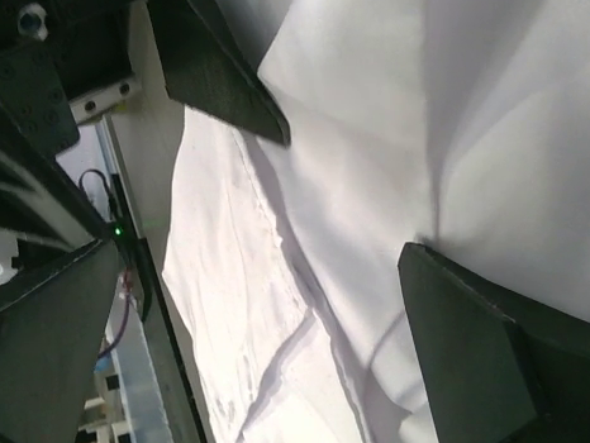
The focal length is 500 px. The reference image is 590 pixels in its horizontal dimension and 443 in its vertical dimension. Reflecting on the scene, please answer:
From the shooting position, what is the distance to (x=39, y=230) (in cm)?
17.2

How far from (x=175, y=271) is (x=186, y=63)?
0.185 metres

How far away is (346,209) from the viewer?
0.174 meters

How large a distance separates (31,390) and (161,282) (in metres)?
0.420

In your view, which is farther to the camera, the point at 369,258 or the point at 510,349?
the point at 369,258

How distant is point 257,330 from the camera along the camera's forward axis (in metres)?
0.232

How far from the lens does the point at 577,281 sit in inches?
4.17

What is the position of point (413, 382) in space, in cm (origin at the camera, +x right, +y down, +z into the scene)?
(3.5, 4.8, 15.3)

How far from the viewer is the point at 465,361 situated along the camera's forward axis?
0.106m

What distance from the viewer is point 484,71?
0.115 metres

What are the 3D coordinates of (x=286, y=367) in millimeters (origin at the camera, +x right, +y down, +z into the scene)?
(-4, 62, 214)

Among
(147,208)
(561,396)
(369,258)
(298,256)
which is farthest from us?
(147,208)

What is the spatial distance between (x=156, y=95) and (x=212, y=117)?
0.187 meters

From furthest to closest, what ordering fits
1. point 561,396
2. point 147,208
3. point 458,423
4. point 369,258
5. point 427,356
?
1. point 147,208
2. point 369,258
3. point 427,356
4. point 458,423
5. point 561,396

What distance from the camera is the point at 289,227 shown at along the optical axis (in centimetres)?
20.2

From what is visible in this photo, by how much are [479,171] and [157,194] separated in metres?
0.387

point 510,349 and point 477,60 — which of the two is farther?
point 477,60

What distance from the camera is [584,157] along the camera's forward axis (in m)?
0.099

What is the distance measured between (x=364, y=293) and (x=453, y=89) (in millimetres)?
75

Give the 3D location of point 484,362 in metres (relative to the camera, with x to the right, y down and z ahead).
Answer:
(0.036, 0.026, 0.097)

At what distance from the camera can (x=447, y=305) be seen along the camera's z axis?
0.115 meters

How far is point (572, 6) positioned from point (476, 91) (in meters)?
0.027
